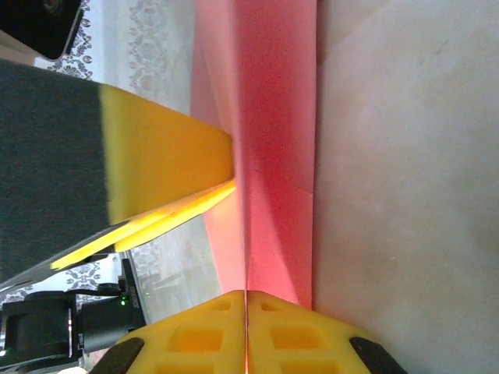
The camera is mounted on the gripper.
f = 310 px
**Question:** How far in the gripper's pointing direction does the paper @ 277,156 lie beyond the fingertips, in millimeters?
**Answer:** 14 mm.

